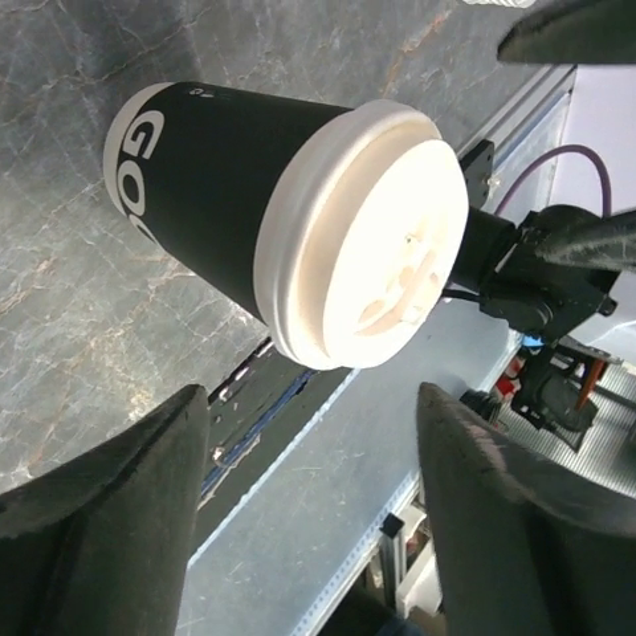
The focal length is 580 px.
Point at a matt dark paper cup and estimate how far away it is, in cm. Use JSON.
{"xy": [297, 195], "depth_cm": 15.3}
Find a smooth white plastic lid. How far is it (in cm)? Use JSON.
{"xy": [363, 221], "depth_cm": 15.7}
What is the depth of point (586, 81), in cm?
63.6
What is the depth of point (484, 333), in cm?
79.2
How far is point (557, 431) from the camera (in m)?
3.828
